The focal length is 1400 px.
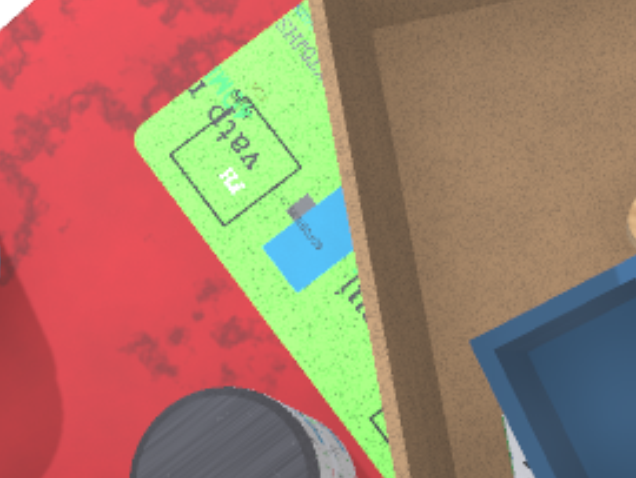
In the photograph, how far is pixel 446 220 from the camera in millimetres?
645

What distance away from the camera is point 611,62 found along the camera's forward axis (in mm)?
648

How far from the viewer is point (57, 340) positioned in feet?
2.191

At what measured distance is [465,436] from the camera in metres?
0.622

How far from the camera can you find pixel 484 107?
653 millimetres

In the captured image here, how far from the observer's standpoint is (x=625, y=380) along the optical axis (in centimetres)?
56.5

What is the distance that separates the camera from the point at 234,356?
2.138 feet

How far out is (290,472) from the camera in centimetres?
52.5
